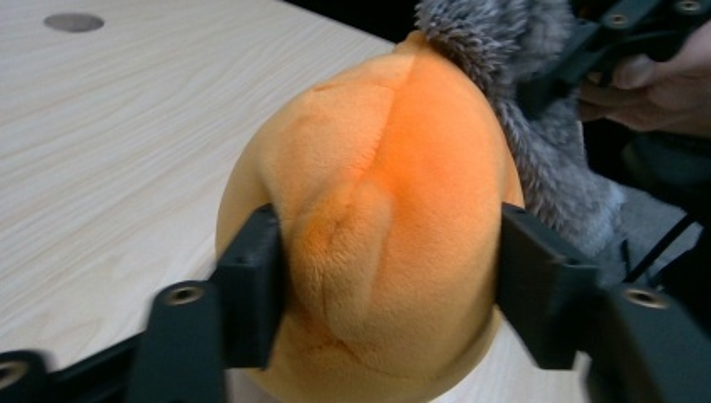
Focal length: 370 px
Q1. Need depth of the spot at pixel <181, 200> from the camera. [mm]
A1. approximately 232 mm

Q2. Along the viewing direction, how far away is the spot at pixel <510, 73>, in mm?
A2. approximately 123 mm

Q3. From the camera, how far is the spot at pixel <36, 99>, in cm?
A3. approximately 27.2 cm

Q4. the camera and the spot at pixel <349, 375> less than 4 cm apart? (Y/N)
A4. N

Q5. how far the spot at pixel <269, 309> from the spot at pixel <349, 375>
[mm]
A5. approximately 24 mm

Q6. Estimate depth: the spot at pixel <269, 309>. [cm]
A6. approximately 7.4 cm

